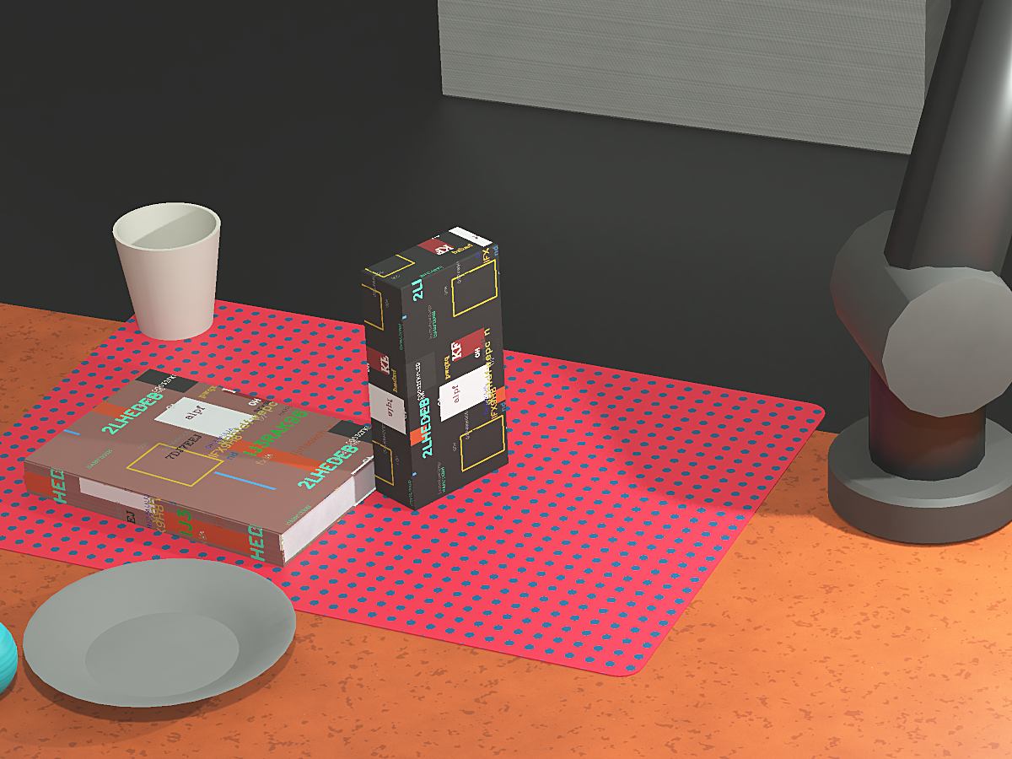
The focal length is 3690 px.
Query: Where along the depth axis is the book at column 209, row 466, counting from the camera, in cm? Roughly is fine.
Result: approx. 250 cm
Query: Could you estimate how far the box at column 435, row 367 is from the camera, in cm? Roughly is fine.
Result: approx. 245 cm
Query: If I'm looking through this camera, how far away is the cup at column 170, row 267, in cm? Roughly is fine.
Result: approx. 268 cm
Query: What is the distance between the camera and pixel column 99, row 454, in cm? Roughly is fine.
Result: approx. 252 cm
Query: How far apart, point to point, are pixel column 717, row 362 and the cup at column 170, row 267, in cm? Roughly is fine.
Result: approx. 169 cm
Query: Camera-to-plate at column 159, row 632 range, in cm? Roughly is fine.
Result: approx. 236 cm
